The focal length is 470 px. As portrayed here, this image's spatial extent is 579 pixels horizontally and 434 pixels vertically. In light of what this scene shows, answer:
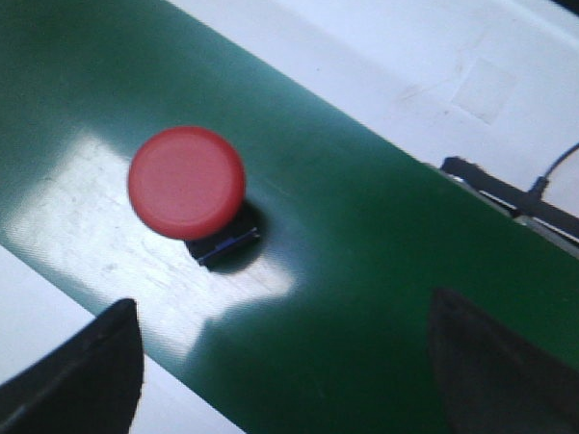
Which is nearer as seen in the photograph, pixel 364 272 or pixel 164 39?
pixel 364 272

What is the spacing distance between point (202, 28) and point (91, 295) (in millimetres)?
143

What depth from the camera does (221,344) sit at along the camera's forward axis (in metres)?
0.213

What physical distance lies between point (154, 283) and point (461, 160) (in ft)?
0.559

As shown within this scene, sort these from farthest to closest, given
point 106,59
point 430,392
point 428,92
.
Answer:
point 428,92, point 106,59, point 430,392

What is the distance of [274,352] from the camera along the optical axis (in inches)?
8.34

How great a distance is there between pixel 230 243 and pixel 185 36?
0.369 ft

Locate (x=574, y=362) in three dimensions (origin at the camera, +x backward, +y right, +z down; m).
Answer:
(-0.213, 0.126, 0.064)

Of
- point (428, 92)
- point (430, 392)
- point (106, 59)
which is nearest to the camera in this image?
point (430, 392)

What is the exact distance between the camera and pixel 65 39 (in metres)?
0.235

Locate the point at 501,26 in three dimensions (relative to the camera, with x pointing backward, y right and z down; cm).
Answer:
(-32.6, 14.7, -13.2)

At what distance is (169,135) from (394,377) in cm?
14.3

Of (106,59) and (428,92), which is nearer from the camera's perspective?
(106,59)

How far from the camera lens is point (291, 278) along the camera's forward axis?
0.218 meters

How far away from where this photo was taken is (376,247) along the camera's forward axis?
221mm

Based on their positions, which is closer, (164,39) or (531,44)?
(164,39)

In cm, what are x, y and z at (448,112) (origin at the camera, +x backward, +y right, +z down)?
(-31.0, 10.4, -6.9)

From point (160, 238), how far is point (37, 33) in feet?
0.401

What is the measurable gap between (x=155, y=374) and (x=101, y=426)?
0.195 meters

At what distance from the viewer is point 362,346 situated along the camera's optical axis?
0.213 meters

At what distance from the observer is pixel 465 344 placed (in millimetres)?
95

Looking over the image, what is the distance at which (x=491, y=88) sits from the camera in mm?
315

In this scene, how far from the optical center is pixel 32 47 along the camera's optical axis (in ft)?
0.764
